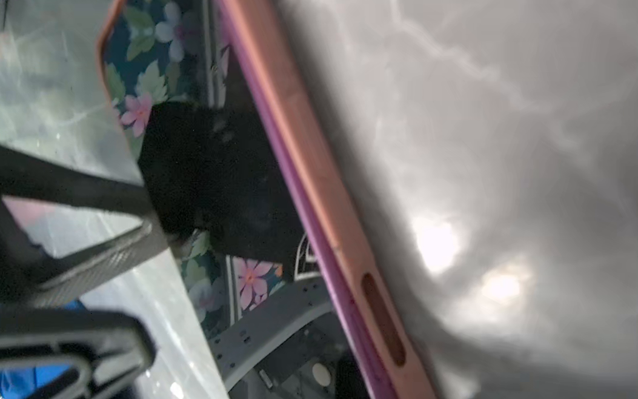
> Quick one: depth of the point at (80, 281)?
15.0 centimeters
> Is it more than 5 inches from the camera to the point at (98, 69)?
Yes
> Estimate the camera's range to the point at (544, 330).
7.4 centimeters
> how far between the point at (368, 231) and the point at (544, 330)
4.2 centimeters
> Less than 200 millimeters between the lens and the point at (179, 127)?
Yes
